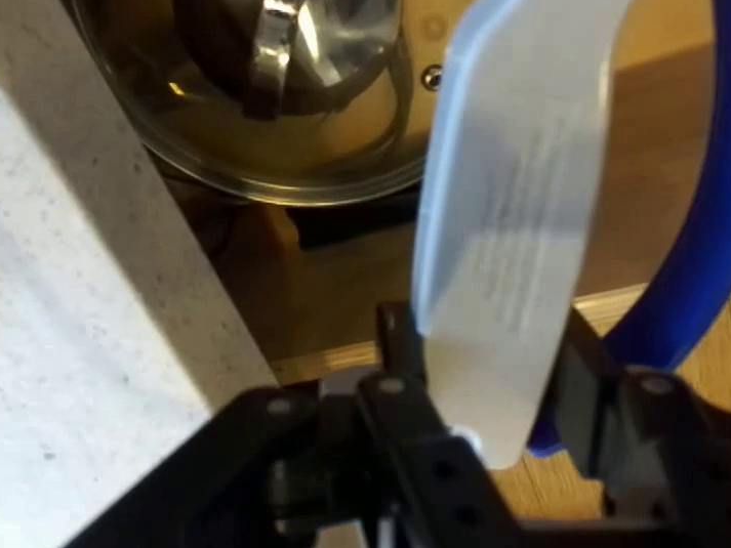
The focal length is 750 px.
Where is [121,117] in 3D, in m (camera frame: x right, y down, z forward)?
(-0.062, -0.040, 0.189)

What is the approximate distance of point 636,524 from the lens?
9.8 cm

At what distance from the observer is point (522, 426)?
0.159 meters

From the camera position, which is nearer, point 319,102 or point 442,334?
point 442,334

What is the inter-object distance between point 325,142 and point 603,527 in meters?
0.233

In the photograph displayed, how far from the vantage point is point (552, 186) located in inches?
5.11

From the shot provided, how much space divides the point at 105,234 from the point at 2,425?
79 mm

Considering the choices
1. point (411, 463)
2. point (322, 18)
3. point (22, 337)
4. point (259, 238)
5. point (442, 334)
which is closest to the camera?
point (411, 463)

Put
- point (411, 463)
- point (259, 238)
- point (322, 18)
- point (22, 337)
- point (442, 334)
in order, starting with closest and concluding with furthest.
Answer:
point (411, 463), point (442, 334), point (22, 337), point (322, 18), point (259, 238)

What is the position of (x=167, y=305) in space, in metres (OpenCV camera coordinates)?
(-0.050, 0.008, 0.188)

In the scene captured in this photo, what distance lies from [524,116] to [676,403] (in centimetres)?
5.3

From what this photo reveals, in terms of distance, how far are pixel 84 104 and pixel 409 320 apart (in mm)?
93

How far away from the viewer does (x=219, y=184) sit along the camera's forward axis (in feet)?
1.007

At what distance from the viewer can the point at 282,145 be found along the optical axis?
1.010 ft

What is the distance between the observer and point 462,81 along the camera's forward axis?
121 millimetres

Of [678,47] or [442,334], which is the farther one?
[678,47]

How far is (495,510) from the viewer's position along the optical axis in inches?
3.55

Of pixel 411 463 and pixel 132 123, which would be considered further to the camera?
pixel 132 123

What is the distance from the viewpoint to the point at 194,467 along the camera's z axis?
103mm

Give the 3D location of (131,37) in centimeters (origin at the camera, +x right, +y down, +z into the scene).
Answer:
(-9.1, -9.2, 28.9)

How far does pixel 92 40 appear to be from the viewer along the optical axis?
0.284 metres

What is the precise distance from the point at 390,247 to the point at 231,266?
81 millimetres

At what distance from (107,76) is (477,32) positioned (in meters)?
0.206
